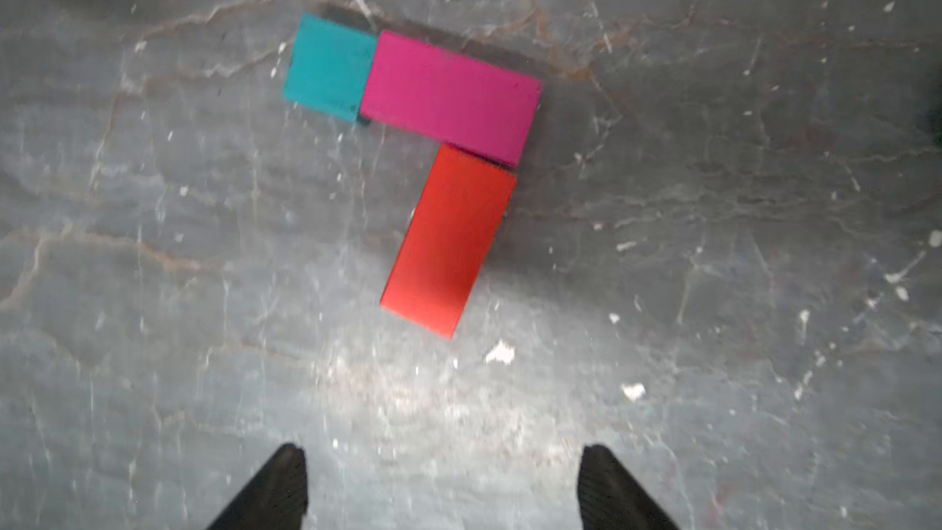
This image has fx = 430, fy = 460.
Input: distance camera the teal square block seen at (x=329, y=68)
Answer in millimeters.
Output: ~157 mm
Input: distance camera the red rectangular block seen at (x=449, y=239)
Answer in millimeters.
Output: ~154 mm
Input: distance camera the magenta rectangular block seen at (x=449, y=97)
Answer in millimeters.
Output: ~152 mm
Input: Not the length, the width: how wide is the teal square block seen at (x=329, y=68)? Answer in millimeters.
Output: ~29 mm
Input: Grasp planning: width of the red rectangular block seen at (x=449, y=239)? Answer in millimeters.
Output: ~29 mm
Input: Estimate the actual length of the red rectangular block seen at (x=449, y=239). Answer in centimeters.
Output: ~6.0 cm
